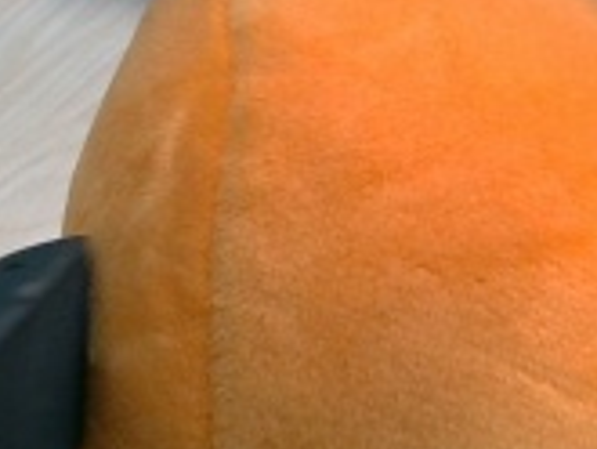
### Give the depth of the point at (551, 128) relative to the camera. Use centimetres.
about 8.0 cm

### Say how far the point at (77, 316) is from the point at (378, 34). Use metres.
about 0.043 m

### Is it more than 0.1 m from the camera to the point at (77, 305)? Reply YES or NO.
NO

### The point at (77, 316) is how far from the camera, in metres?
about 0.084 m

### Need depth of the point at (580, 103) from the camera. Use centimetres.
about 8.3 cm

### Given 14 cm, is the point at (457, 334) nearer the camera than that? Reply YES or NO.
YES

